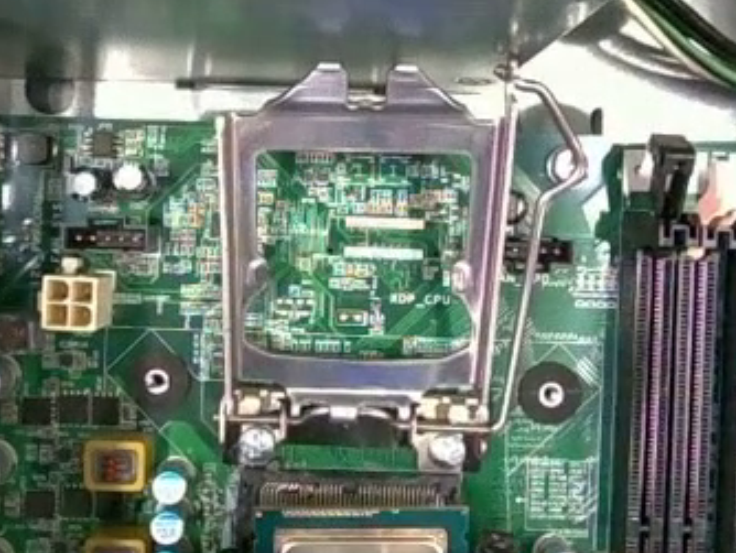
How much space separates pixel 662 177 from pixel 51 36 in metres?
0.107

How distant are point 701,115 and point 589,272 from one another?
0.040 meters

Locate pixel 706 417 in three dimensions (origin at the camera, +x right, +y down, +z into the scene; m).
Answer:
(0.063, 0.026, 0.168)

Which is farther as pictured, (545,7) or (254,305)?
(254,305)

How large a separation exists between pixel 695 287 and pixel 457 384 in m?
0.048

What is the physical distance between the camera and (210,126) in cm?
16.4

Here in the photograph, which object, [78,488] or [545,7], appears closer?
[545,7]

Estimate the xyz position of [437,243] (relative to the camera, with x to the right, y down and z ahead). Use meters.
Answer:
(0.013, -0.006, 0.168)

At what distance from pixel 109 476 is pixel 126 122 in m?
0.066

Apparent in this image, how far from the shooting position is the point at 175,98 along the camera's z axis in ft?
0.549

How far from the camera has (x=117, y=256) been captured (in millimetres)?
163

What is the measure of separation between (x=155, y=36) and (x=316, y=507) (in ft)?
0.279

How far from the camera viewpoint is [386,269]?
167 millimetres

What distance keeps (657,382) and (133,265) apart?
0.332 feet

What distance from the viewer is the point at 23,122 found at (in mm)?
161

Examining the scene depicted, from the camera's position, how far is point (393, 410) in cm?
16.6

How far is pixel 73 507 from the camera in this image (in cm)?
16.4

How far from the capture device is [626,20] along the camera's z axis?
0.568ft

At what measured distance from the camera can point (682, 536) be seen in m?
0.169

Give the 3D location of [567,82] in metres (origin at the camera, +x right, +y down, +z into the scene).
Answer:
(0.040, -0.039, 0.176)

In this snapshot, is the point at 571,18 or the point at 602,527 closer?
the point at 571,18
